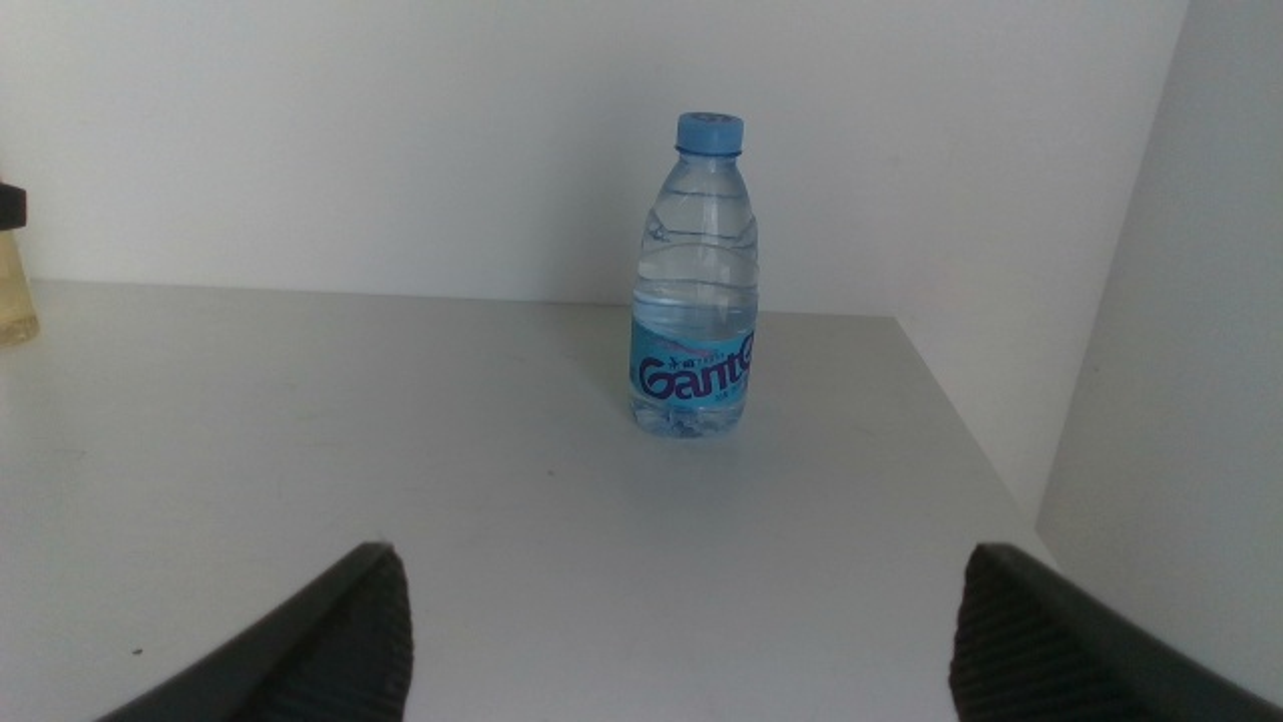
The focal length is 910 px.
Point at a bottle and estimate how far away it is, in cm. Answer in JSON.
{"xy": [696, 267], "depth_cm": 46.9}
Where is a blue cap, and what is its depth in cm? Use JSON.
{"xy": [710, 131], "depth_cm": 45.7}
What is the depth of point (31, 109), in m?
0.579
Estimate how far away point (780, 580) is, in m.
0.406
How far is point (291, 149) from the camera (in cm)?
60.0
